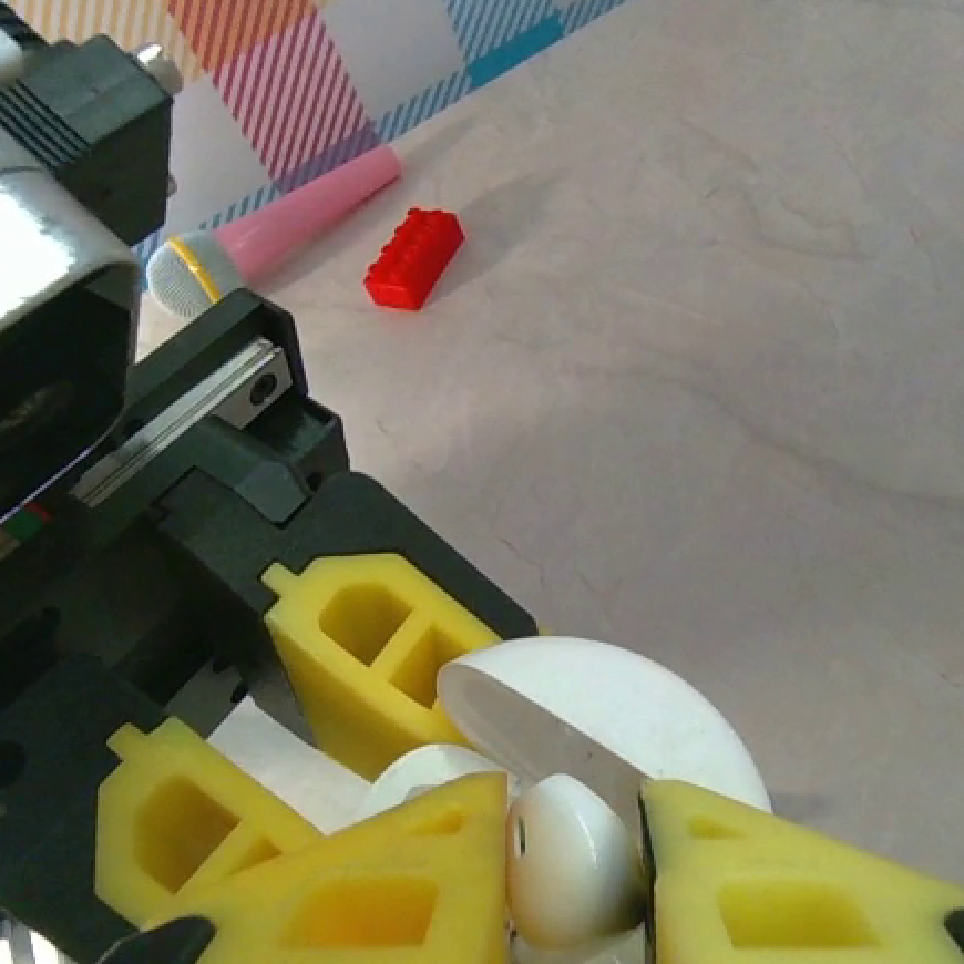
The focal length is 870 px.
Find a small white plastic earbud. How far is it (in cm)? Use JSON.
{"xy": [570, 872], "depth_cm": 8.0}
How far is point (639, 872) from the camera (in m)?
0.084
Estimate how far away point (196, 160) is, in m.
0.610
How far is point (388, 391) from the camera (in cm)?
47.8
